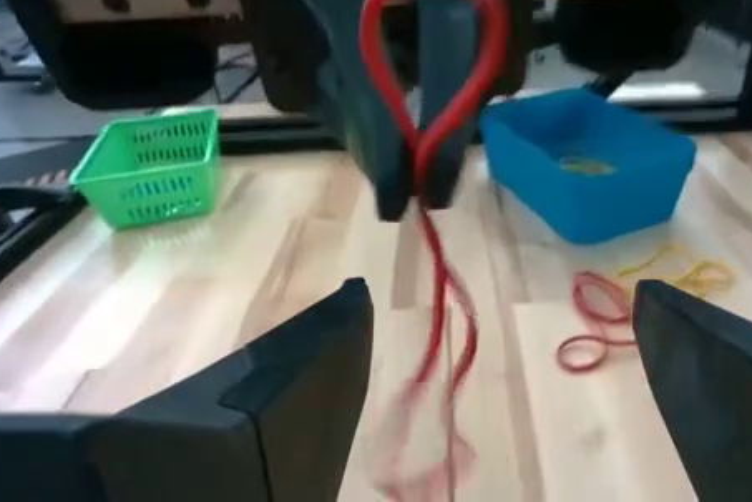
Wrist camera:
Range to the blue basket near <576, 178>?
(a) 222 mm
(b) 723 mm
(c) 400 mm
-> (c)
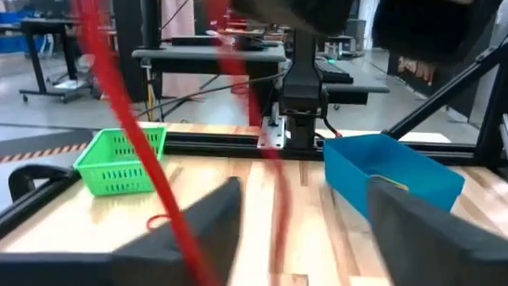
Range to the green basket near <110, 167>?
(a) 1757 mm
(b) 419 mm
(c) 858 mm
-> (b)
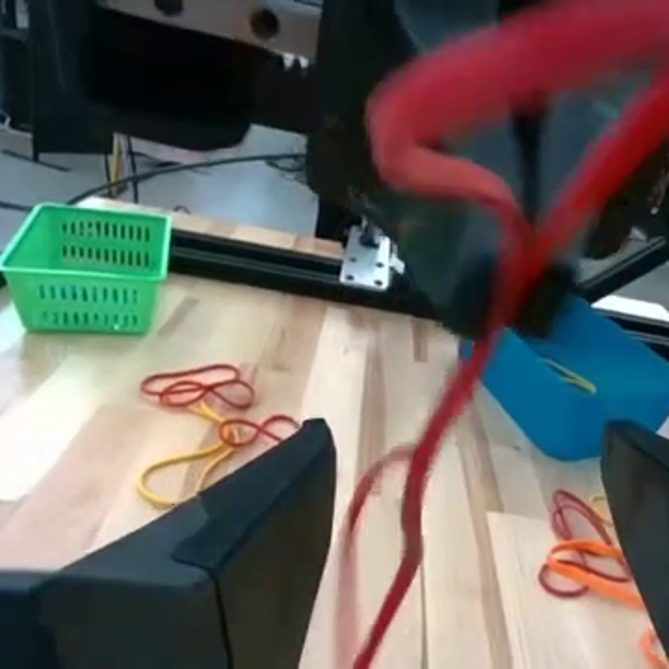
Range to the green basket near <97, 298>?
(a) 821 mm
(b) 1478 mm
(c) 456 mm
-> (c)
